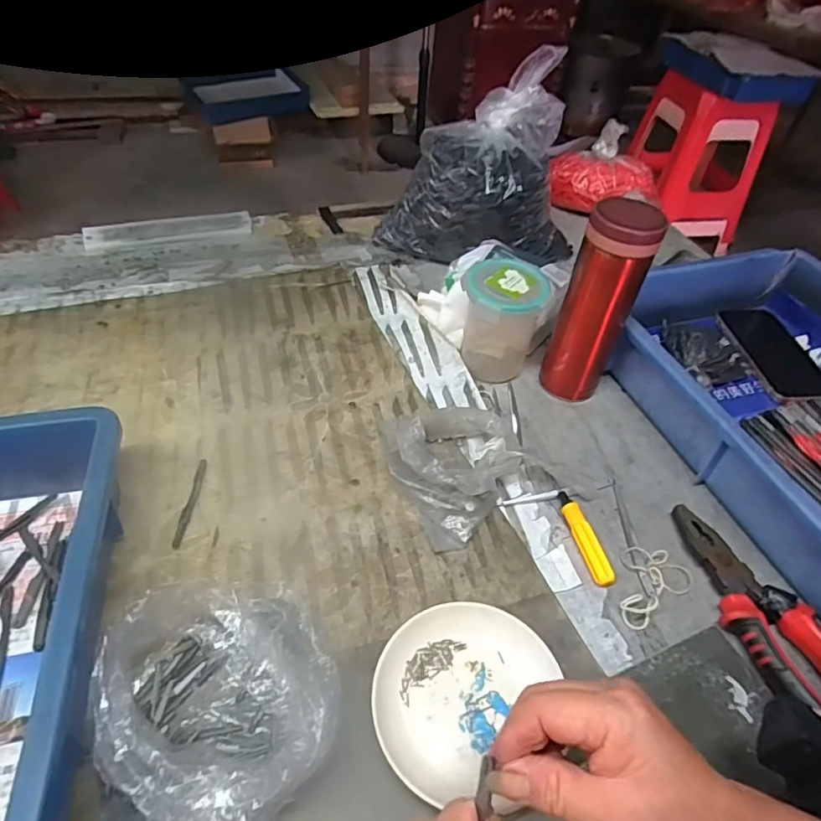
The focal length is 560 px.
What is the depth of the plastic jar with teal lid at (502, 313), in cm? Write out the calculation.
Edges: (505, 258), (505, 383)
True span ≈ 12.3 cm
Span in pixels = 383 − 258 = 125 px
Depth = focal length × true span ÷ span in pixels = 560 × 12.3 ÷ 125 = 55.1 cm
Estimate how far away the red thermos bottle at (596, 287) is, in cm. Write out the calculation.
Edges: (638, 199), (554, 396)
True span ≈ 19.5 cm
Span in pixels = √((638 − 554)² + (396 − 199)²) = 214 px
Depth = focal length × true span ÷ span in pixels = 560 × 19.5 ÷ 214 = 51.0 cm
